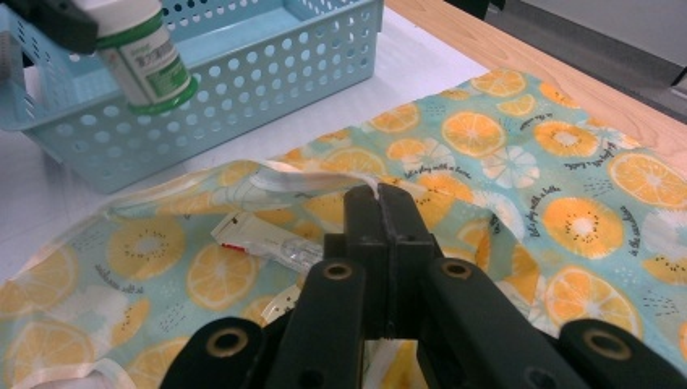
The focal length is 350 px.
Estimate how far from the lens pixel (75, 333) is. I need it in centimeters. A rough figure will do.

21 cm

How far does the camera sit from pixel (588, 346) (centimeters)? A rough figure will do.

6 cm

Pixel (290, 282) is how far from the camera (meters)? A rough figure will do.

0.23 m

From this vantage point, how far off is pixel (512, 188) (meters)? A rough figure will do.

0.26 m

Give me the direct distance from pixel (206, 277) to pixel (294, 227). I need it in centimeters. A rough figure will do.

7 cm

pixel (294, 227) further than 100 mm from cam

yep

